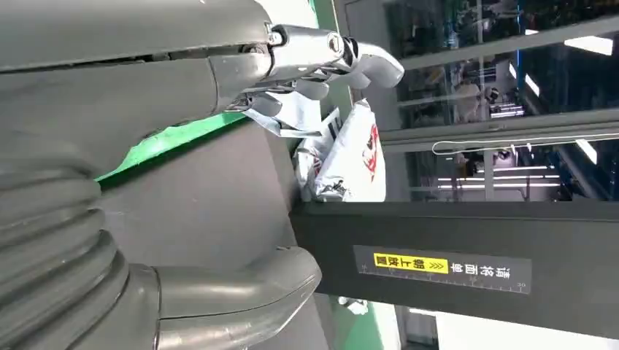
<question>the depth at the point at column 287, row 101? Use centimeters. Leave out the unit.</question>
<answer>26.5</answer>
